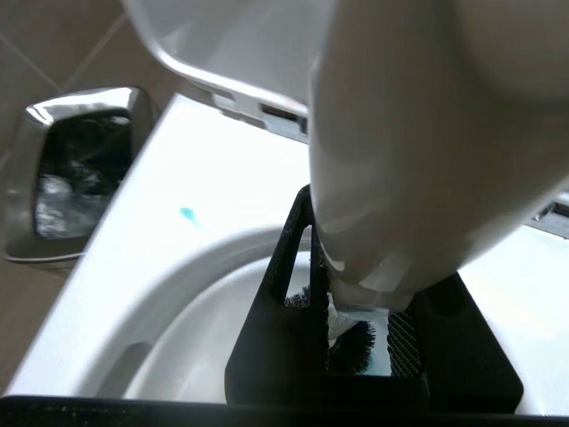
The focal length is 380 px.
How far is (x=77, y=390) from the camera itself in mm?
261

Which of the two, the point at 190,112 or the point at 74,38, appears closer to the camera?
the point at 190,112

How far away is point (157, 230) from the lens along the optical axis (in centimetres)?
28.7

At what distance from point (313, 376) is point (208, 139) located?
10.26 inches

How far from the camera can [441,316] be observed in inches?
3.01

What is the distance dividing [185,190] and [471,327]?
24.9cm

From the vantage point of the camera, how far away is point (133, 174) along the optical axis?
12.04 inches

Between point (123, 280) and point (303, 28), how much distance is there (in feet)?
0.676

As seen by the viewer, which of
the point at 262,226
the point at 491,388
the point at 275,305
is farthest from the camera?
the point at 262,226

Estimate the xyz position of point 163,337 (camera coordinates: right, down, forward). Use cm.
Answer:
(-9.8, 10.1, 32.1)

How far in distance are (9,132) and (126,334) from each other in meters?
0.392

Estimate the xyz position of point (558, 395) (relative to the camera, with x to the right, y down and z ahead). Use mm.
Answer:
(160, 106, 207)

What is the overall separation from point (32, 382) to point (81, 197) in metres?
0.298

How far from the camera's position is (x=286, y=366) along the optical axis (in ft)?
0.227

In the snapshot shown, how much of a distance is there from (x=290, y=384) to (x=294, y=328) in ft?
0.042

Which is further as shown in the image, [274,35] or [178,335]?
[178,335]

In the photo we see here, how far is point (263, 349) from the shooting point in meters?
0.073

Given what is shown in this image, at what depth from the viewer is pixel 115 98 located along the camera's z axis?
0.505m

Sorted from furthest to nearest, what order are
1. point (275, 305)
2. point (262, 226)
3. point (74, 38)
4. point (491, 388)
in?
point (74, 38)
point (262, 226)
point (275, 305)
point (491, 388)

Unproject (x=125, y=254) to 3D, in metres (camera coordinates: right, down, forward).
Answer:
(-0.114, 0.029, 0.285)

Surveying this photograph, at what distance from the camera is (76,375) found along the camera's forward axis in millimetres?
263

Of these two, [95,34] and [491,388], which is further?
[95,34]

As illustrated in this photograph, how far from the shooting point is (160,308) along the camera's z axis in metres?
0.297
